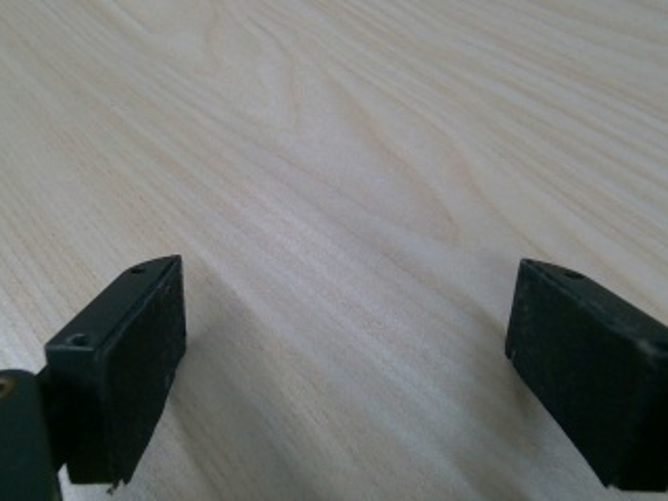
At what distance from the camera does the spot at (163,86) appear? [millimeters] 144mm
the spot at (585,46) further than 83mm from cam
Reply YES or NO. YES
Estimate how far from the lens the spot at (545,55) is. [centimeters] 16.1cm
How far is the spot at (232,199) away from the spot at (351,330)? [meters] 0.049m
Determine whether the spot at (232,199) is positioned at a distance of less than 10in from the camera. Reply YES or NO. YES
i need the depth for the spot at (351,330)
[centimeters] 10.7cm
